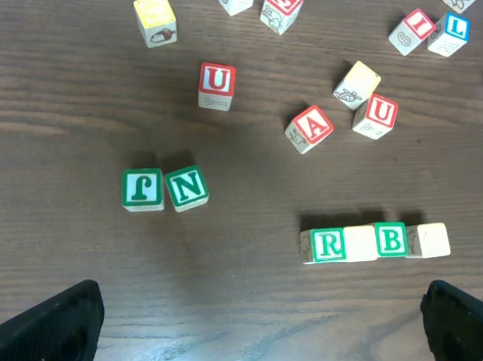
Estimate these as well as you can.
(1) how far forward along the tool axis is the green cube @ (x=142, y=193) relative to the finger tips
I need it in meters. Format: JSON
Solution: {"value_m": 0.159}
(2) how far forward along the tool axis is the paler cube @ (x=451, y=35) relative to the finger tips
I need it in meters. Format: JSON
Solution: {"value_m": 0.327}
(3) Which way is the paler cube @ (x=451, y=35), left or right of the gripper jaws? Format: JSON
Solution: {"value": "right"}
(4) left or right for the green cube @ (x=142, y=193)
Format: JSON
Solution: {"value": "left"}
